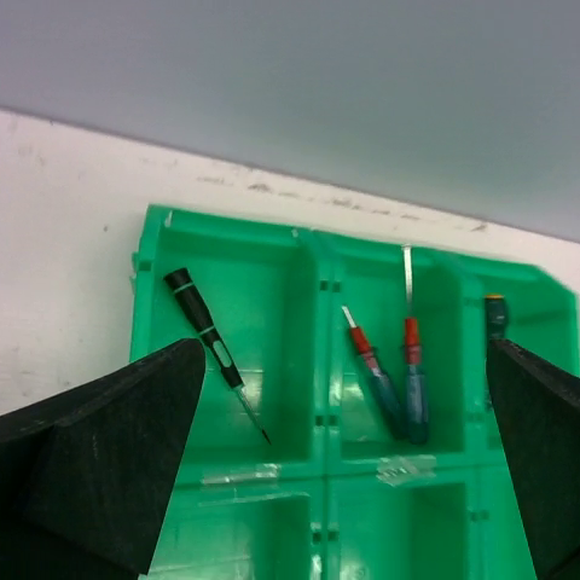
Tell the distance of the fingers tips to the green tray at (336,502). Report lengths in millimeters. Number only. 187
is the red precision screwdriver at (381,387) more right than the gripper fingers yes
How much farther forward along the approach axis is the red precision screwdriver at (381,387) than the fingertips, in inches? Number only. 4.3
